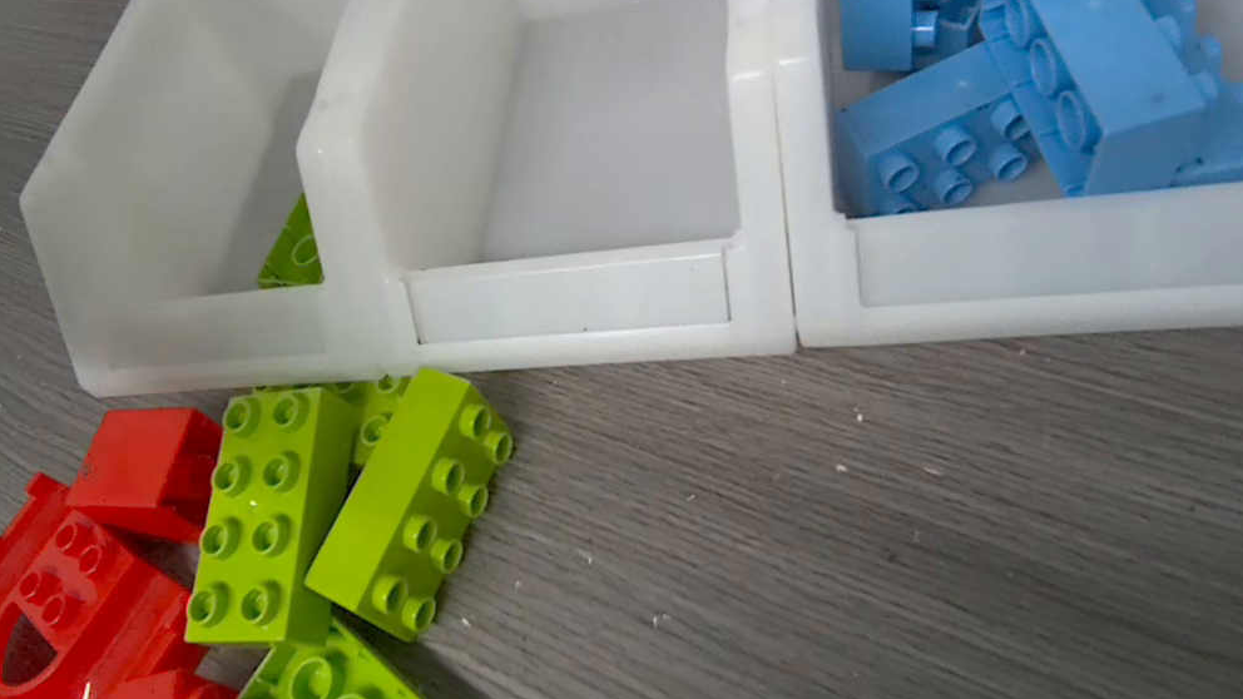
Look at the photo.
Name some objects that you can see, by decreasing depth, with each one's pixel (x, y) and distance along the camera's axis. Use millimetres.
- green toy brick: [293, 261], 315 mm
- red toy brick: [147, 472], 260 mm
- green toy brick: [376, 400], 258 mm
- green toy brick: [280, 479], 230 mm
- light blue toy brick: [925, 139], 223 mm
- green toy brick: [389, 551], 218 mm

